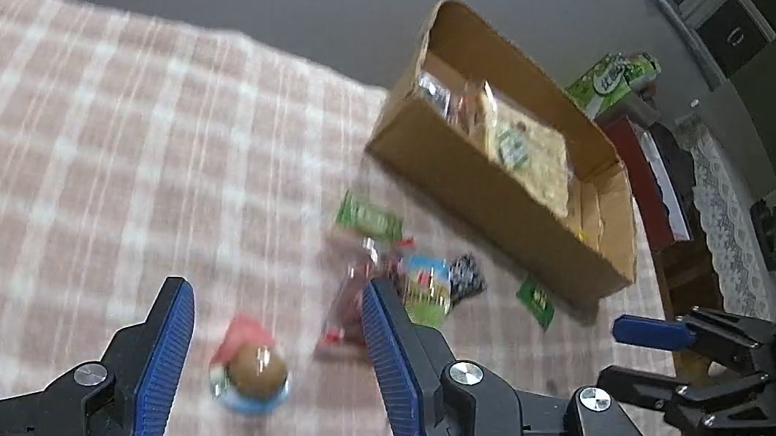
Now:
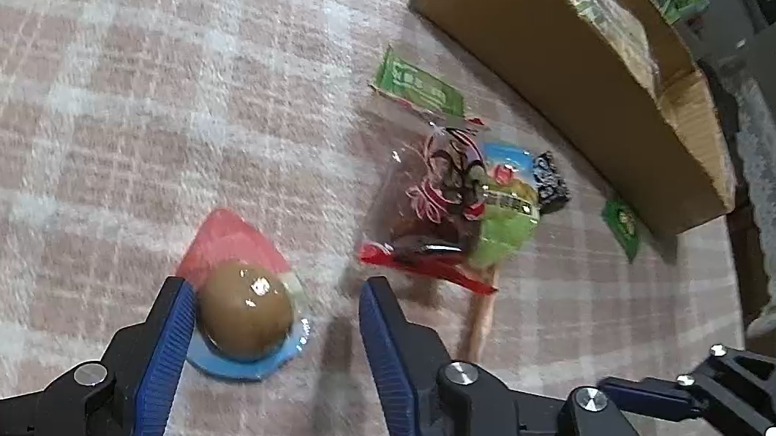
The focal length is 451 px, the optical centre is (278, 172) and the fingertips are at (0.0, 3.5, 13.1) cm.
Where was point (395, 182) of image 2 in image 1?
[349, 287]
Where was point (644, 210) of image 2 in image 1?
[560, 287]
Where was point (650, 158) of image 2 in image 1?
[557, 251]
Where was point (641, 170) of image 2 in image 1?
[554, 258]
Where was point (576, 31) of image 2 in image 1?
[488, 171]
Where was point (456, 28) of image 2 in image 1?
[401, 165]
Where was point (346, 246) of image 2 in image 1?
[317, 330]
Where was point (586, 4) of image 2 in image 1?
[505, 136]
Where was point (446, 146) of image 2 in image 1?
[380, 266]
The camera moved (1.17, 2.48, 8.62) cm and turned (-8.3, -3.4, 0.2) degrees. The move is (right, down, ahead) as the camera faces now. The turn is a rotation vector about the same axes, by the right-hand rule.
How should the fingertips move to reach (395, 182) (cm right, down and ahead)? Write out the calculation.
Same point in image 1: (349, 287)
Lens distortion: too large to triangulate
Depth ≈ 15.3 cm
Right of the camera = (x - centre x) · depth / focal length = (395 - 278) · 15.3 / 451 = 4.0 cm
Down from the camera = (y - centre y) · depth / focal length = (182 - 172) · 15.3 / 451 = 0.3 cm
Offset = (right, down, depth) - fingertips = (4.0, 0.3, 15.3) - (0.0, 3.5, 13.1) = (4.0, -3.2, 2.2) cm
Between the fingers? no
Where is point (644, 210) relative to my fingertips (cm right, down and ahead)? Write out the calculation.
Same point in image 1: (560, 287)
Lens distortion: too large to triangulate
Depth ≈ 22.1 cm
Right of the camera ≈ 23.9 cm
Down from the camera ≈ 2.5 cm
Offset = (right, down, depth) - fingertips = (23.9, 2.5, 22.1) - (0.0, 3.5, 13.1) = (23.9, -1.0, 9.0) cm
Between the fingers? no
